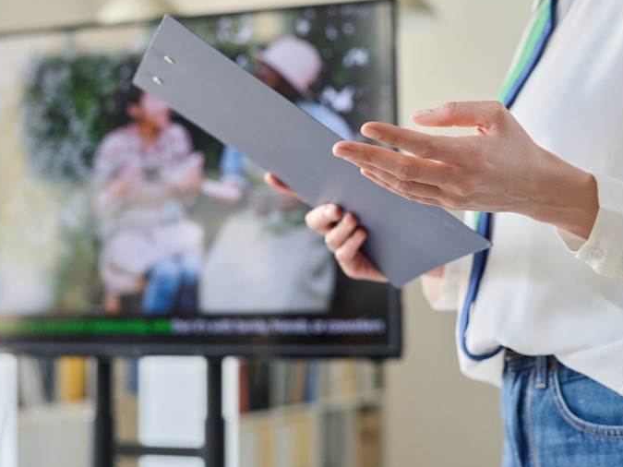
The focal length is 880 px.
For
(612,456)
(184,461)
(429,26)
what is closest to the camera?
(612,456)

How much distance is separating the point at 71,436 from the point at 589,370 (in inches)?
108

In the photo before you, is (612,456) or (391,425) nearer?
(612,456)

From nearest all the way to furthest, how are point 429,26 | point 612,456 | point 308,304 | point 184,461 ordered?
point 612,456 < point 308,304 < point 184,461 < point 429,26

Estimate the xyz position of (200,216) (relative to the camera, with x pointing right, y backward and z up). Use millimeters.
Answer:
(-236, -1879, 37)

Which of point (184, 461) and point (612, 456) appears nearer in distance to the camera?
point (612, 456)

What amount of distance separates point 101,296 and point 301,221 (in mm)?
469

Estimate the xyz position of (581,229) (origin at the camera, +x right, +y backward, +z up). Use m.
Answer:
(0.22, -0.71, 0.00)

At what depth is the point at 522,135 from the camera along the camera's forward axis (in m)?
0.64

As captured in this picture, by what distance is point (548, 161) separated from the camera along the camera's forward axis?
0.66 m

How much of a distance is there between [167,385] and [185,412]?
0.11 metres

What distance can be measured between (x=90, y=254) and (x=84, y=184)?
158 millimetres

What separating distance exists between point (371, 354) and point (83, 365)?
1879 millimetres

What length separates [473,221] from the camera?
98 cm

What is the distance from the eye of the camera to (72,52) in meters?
1.98

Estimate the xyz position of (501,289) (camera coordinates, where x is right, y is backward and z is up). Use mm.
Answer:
(191, -878, -56)

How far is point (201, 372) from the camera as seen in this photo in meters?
2.87

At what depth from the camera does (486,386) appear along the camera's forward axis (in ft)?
11.4

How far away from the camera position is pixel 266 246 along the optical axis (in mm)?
1831

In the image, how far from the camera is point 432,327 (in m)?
3.57

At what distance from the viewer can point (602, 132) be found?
0.83m

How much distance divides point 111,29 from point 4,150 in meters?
0.37

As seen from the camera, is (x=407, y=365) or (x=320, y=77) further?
(x=407, y=365)
